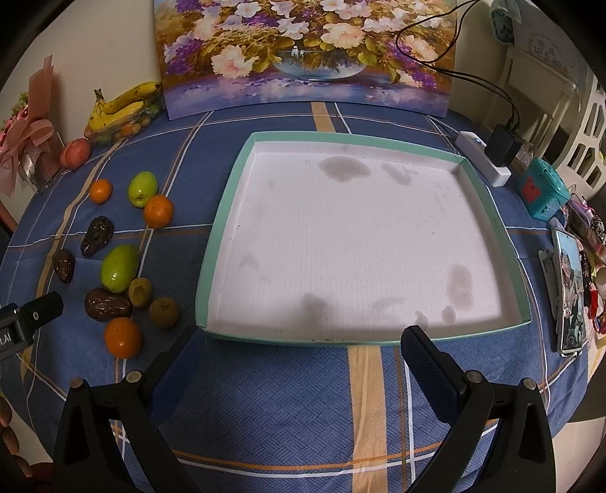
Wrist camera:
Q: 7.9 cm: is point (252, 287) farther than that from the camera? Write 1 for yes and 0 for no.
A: 1
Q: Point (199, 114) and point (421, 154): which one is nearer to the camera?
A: point (421, 154)
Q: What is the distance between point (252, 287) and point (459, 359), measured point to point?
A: around 18.8 cm
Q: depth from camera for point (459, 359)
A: around 15.2 cm
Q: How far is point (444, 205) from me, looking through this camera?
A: around 23.1 cm
